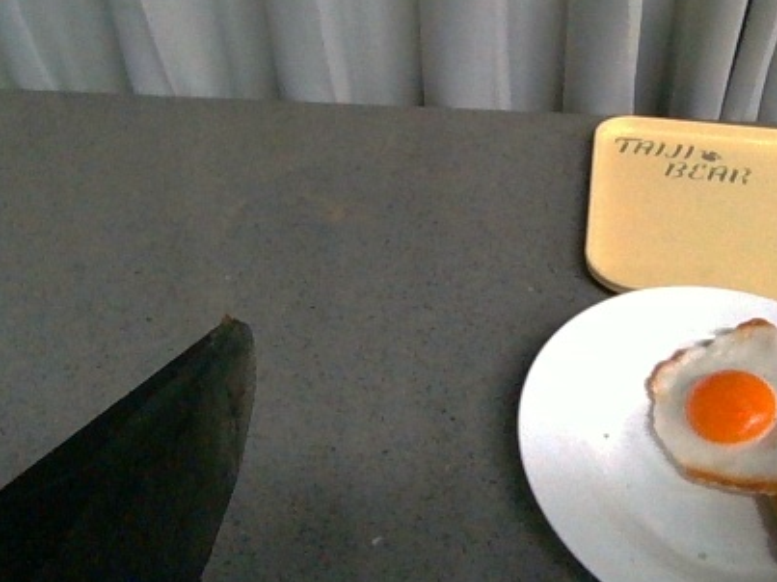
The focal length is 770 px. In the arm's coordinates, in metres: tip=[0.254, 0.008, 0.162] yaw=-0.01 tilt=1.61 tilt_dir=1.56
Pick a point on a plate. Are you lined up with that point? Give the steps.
Plate: at (616, 492)
Spot straight below the gripper: below the image
Error right in the image ≈ 0.057 m
Error up in the image ≈ 0.168 m
Image right, in the arm's axes = (cos(yaw), sin(yaw)) = (cos(-0.01), sin(-0.01)) = (1.000, -0.010)
Image up, in the arm's axes = (-sin(yaw), cos(yaw)) = (0.010, 1.000)
Move = error right × image right + error up × image up = 0.057 × (1.000, -0.010) + 0.168 × (0.010, 1.000) = (0.059, 0.167) m
New position = tip + move = (0.254, 0.008) + (0.059, 0.167) = (0.313, 0.175) m
Distance to move = √(0.059² + 0.167²) = 0.177 m
Lined up (within 0.02 m)? 0.177 ≥ 0.02, so no
